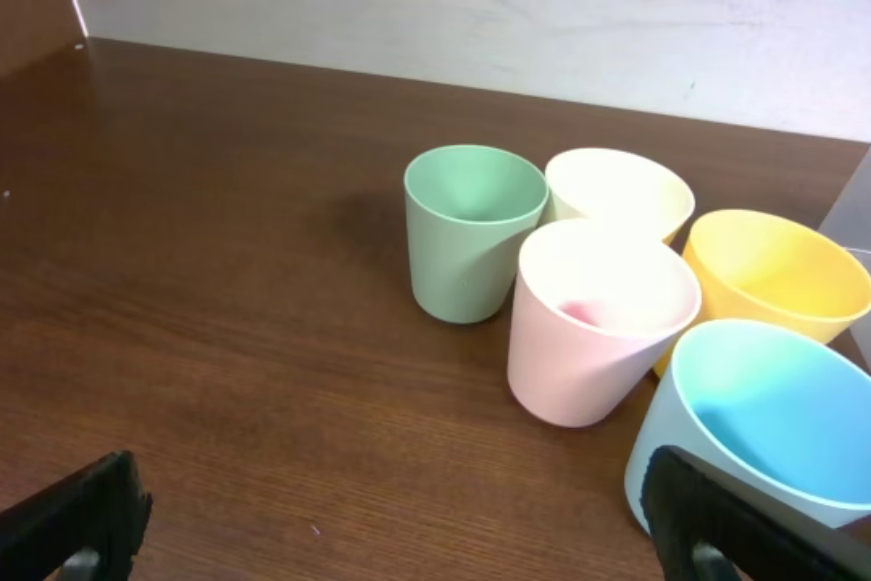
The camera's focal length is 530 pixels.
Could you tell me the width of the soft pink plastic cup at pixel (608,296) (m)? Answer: 0.096m.
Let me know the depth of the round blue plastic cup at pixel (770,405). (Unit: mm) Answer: 220mm.
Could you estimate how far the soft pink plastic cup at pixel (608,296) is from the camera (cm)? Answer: 26.9cm.
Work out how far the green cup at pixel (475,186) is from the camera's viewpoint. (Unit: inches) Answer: 12.2in.
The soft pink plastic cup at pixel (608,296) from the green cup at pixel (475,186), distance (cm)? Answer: 10.0cm.
